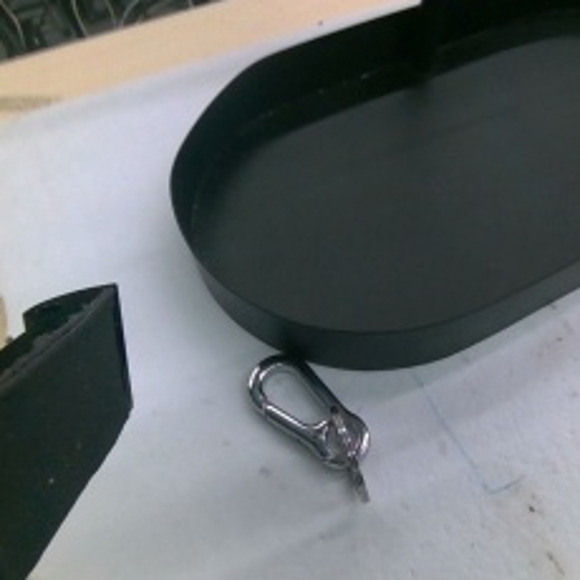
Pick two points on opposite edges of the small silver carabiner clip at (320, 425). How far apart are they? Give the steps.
True size: about 4.9 cm
Opposite edges: (259, 363), (358, 463)
Size in pixels = sqrt((358 - 259)^2 + (463 - 363)^2) = 141 px
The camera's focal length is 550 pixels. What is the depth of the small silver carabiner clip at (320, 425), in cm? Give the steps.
Depth = focal length * true size / size in pixels = 550 * 4.9 / 141 = 19.1 cm
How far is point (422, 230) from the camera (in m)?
0.230
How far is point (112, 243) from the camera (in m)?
0.232
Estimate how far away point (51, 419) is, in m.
0.070
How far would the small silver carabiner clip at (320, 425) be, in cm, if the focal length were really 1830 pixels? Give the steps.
Depth = focal length * true size / size in pixels = 1830 * 4.9 / 141 = 63.6 cm
